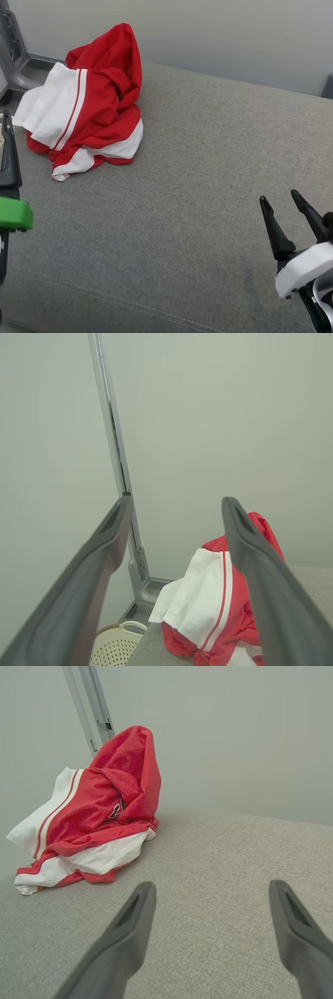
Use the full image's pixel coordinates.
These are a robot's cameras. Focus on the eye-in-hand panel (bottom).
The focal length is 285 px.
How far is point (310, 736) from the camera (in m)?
0.626
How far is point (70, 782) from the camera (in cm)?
41.2
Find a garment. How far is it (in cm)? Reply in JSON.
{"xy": [93, 812], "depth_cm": 38.6}
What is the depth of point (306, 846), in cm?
37.4
